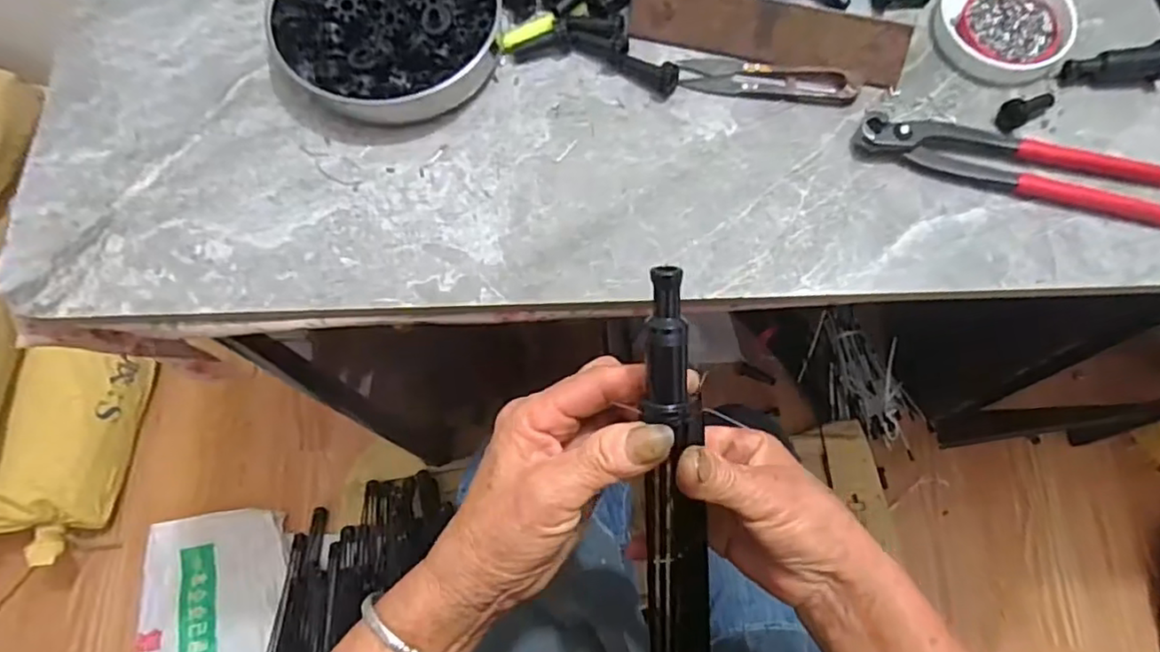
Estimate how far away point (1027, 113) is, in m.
0.395
